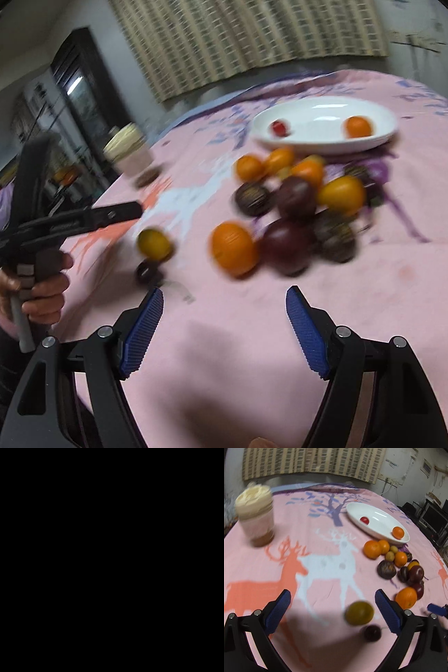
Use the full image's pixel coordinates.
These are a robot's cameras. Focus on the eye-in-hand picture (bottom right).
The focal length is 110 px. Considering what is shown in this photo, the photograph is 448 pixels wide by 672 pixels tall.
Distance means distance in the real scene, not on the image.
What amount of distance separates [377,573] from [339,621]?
128mm

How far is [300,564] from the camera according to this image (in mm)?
183

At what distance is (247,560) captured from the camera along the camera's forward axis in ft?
0.521

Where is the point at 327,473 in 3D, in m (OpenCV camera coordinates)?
(-0.074, -0.882, 0.809)

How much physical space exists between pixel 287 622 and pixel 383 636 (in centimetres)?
15.0

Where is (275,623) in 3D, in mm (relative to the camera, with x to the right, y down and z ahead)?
(-50, 53, 67)

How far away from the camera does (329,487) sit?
1.625ft

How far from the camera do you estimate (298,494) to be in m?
0.412

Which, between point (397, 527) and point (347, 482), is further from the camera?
point (347, 482)

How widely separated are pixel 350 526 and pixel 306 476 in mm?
974

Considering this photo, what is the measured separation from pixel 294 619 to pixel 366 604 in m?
0.100

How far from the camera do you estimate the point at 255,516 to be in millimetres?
133

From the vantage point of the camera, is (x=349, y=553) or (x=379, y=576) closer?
(x=379, y=576)

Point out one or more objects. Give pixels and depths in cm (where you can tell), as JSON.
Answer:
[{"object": "yellow-green fruit", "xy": [359, 613], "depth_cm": 12.0}, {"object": "orange mandarin", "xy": [398, 532], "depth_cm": 30.4}, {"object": "small red tomato", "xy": [364, 520]}, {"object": "pink deer-print tablecloth", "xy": [282, 572], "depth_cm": 16.5}, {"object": "white plate", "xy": [379, 529]}, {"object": "small dark fruit", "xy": [372, 633], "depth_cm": 11.2}]

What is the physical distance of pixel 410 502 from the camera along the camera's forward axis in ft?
3.675

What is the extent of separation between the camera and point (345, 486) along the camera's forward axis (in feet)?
1.745

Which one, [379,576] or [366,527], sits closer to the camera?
[379,576]

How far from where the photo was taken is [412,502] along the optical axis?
1119 mm
